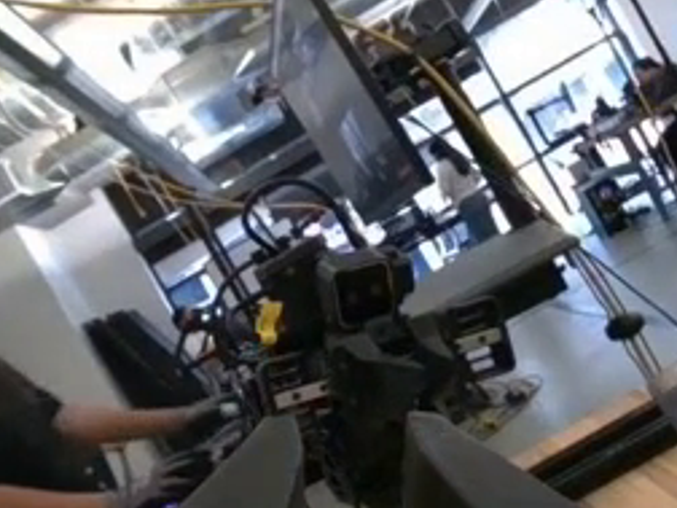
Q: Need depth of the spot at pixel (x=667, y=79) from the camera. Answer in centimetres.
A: 504.1 centimetres
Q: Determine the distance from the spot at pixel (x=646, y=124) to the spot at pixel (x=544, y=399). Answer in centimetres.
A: 219.0 centimetres
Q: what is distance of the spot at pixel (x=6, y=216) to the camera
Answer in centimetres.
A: 510.7 centimetres
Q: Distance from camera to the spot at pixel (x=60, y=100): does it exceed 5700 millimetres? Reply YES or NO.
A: NO
